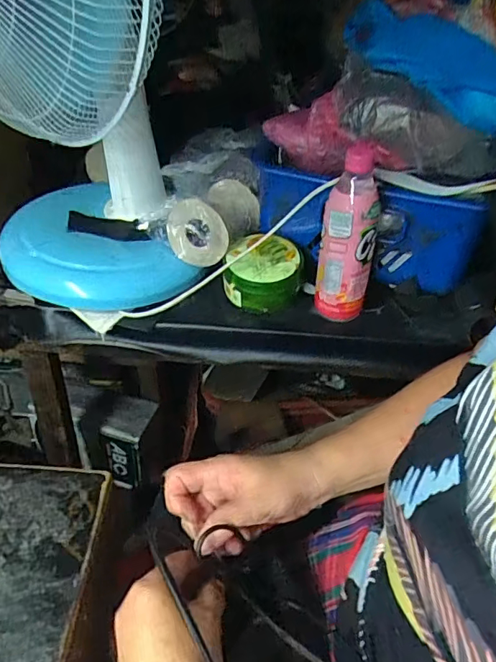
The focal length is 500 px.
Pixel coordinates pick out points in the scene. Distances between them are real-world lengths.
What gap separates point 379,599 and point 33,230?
0.590 m

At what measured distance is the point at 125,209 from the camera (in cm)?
70.3

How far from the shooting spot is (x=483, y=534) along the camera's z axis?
22.8 centimetres

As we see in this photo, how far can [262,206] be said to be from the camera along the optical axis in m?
0.682

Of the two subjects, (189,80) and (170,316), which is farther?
(189,80)

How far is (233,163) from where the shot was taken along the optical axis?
682 mm

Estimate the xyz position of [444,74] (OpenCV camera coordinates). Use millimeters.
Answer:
(207, -269, 525)

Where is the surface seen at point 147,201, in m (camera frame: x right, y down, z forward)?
(-0.144, -0.185, 0.718)

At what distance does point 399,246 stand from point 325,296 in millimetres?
111

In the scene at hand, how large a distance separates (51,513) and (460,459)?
0.857ft

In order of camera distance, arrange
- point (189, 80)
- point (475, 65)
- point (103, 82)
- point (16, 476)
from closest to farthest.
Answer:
point (16, 476) → point (103, 82) → point (475, 65) → point (189, 80)

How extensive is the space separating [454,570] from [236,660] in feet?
0.675

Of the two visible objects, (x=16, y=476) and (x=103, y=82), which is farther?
(x=103, y=82)

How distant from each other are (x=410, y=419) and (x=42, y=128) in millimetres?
455

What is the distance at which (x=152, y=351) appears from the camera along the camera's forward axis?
654 mm

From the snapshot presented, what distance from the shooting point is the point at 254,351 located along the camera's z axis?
0.629 m

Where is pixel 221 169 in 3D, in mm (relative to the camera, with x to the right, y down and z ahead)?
(-36, -220, 682)

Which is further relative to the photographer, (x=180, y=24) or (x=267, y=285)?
(x=180, y=24)

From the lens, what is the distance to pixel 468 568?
0.230 metres

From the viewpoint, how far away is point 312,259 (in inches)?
27.50

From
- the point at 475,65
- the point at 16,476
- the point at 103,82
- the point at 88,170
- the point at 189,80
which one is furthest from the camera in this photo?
the point at 189,80

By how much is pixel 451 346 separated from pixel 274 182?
0.299 meters

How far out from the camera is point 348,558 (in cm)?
40.1
